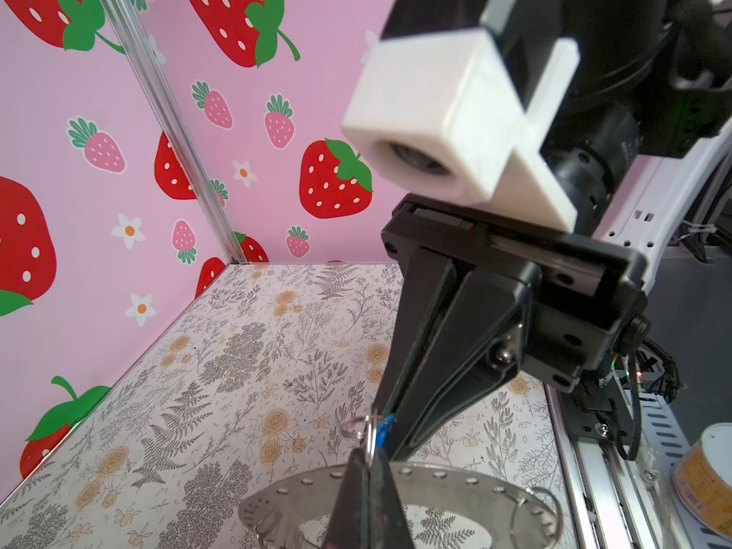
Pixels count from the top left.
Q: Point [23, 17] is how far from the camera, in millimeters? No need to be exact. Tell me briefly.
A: Close to 481 mm.
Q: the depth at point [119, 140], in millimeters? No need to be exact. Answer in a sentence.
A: Point [119, 140] sits about 605 mm away.
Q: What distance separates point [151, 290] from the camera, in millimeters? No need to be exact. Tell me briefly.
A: 657 mm or so.
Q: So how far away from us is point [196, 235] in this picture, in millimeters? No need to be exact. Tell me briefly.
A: Roughly 772 mm from the viewpoint.
